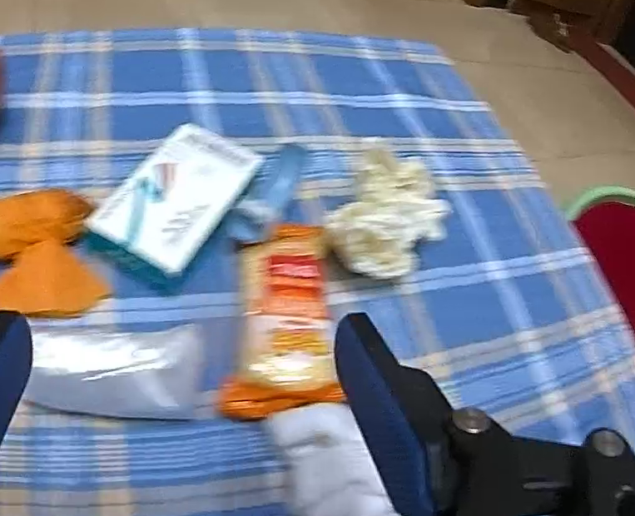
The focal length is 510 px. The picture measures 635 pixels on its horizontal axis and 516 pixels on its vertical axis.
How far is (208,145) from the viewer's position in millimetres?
261

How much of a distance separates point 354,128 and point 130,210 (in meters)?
0.173

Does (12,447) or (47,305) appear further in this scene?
(47,305)

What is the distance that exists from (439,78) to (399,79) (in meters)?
0.046

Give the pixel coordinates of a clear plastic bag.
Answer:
[116, 372]

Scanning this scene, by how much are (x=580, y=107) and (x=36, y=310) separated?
2061mm

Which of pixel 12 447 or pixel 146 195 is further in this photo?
pixel 146 195

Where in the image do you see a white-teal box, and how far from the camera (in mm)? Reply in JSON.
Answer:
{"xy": [175, 205], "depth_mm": 230}

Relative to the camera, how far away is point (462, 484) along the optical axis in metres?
0.074

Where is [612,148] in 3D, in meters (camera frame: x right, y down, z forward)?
(1.135, -0.348, 1.663)

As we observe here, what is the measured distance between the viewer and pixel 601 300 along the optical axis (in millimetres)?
304

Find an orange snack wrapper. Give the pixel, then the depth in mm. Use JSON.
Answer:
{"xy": [283, 322], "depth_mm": 208}

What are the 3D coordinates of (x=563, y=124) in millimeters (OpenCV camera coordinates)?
(900, -427, 1638)

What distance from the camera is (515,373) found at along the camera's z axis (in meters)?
0.253

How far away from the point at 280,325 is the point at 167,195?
0.275 ft

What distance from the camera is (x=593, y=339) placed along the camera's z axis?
0.282 m

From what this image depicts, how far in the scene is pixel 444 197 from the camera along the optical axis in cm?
31.8

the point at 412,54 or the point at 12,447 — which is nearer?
the point at 12,447

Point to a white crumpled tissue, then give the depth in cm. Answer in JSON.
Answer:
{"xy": [385, 215], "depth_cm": 23.8}

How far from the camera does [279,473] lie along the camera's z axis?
0.191m

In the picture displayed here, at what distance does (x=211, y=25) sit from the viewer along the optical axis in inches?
55.93
